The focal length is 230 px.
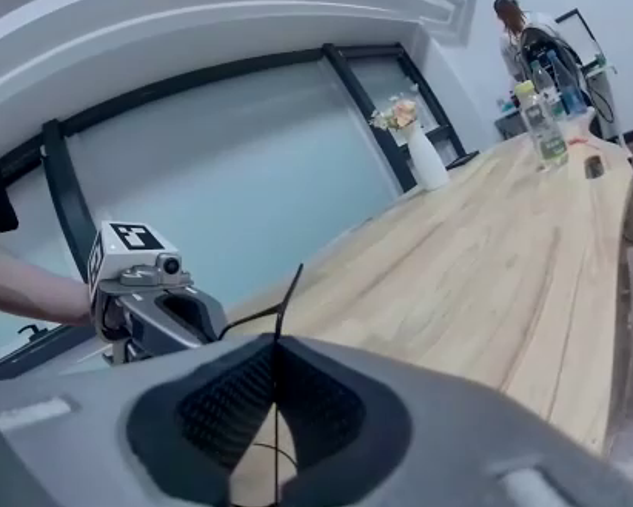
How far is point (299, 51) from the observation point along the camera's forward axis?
1.184m

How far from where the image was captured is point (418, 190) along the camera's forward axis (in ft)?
3.032

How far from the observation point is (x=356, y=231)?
81.8 cm

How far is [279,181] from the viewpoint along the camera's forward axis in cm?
115.4

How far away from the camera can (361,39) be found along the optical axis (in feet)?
4.440

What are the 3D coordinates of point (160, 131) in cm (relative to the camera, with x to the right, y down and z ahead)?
(-74.1, -58.3, 86.5)

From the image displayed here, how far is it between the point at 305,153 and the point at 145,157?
0.848m

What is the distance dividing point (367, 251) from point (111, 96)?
1291mm

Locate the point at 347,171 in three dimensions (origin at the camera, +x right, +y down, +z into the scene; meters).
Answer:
(0.196, -0.487, 1.360)

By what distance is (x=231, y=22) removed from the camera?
69.9 centimetres

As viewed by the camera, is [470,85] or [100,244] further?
[470,85]

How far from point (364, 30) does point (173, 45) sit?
4.461 ft

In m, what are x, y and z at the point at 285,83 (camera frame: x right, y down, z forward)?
(-0.156, -1.034, 1.193)

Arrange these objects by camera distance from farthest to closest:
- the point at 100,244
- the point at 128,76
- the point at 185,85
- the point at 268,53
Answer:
the point at 268,53, the point at 185,85, the point at 128,76, the point at 100,244

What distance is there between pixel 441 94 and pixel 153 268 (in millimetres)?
2452

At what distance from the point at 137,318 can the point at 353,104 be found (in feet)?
5.500

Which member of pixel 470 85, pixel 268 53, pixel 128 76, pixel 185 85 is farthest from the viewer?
pixel 470 85

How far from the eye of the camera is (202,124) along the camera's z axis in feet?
3.162

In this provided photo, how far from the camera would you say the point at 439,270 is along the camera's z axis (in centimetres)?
31.7

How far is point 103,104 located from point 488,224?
1.459 metres

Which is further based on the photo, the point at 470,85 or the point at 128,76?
the point at 470,85

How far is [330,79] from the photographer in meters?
1.353

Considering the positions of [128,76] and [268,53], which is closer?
[128,76]
